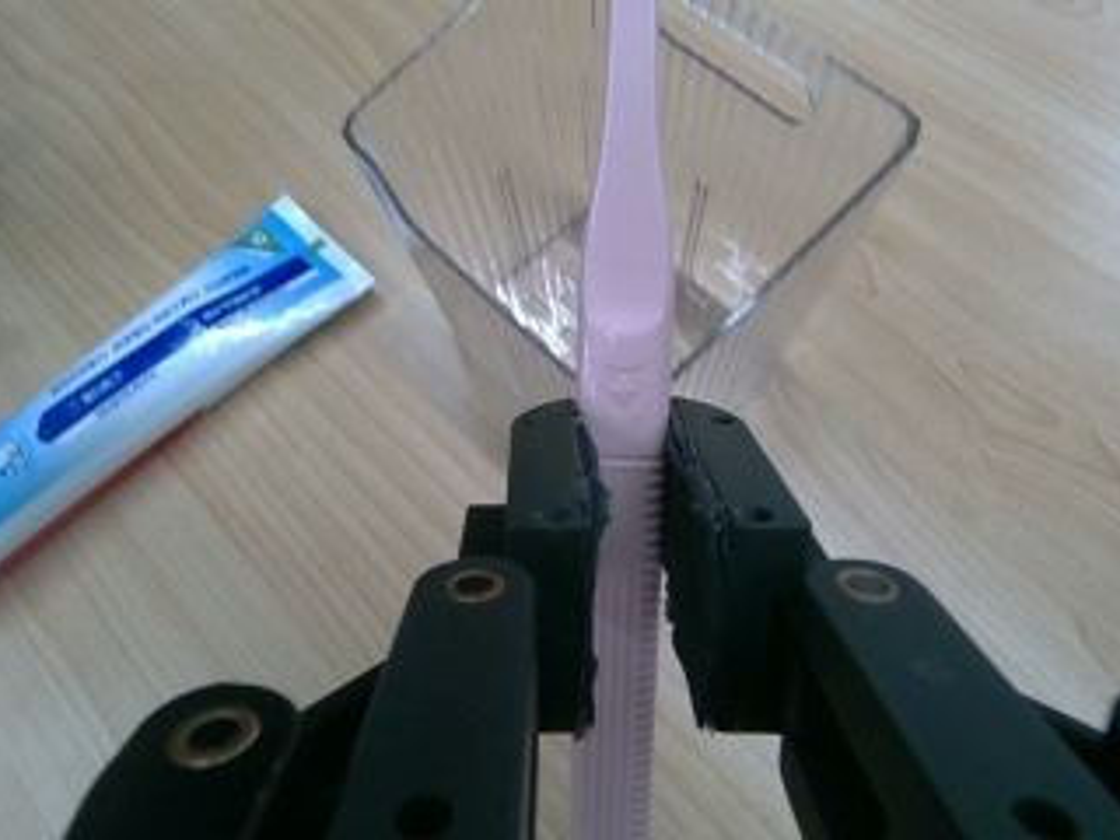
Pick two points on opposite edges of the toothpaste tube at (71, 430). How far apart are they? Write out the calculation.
Real size ≈ 3.5 cm
Edge pixels: (43, 392), (106, 476)
Size in the image = √((106 - 43)² + (476 - 392)²) = 105 px
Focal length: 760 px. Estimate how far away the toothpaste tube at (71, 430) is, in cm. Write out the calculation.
Distance = focal length · real size / size in the image = 760 · 3.5 / 105 = 25.3 cm
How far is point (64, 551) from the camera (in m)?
0.27
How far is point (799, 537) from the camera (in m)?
0.07
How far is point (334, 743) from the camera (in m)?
0.06
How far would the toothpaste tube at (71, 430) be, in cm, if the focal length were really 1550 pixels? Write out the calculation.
Distance = focal length · real size / size in the image = 1550 · 3.5 / 105 = 51.7 cm
